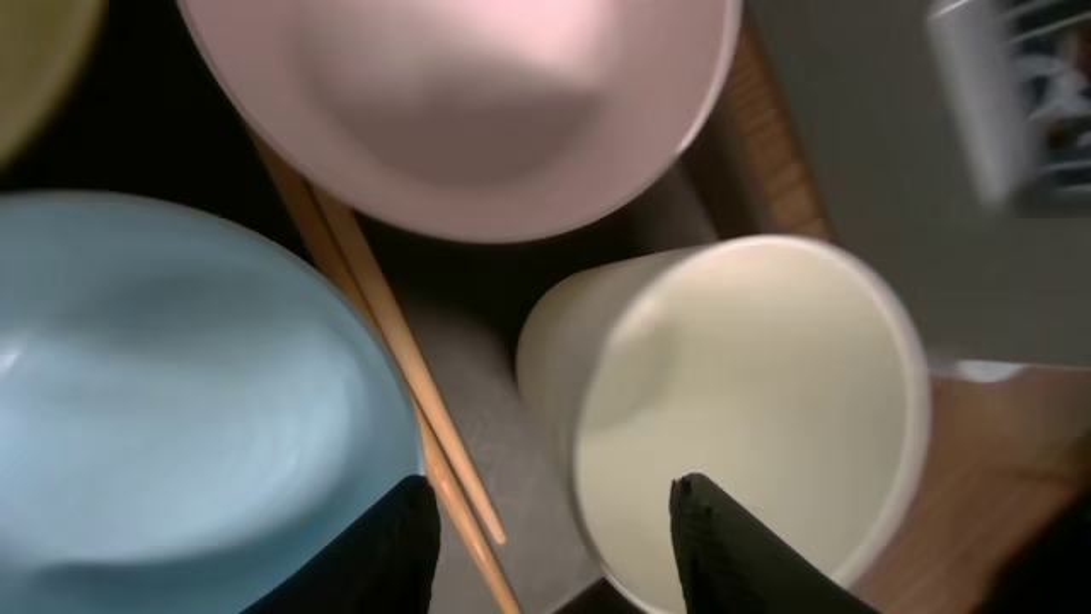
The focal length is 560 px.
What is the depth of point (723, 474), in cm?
14.8
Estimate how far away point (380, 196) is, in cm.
11.5
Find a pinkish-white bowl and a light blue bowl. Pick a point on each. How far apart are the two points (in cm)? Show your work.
Pinkish-white bowl: pixel (461, 101), depth ≈ 16.0 cm
Light blue bowl: pixel (171, 408), depth ≈ 14.4 cm
Difference across the image ≈ 11.4 cm
Depth difference = 16.0 − 14.4 = 1.6 cm
Distance = √(difference across the image² + depth difference²) = √(11.4² + 1.6²) = 11.5 cm
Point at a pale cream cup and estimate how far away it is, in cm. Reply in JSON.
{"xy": [750, 427], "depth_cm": 14.7}
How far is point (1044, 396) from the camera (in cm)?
24.7
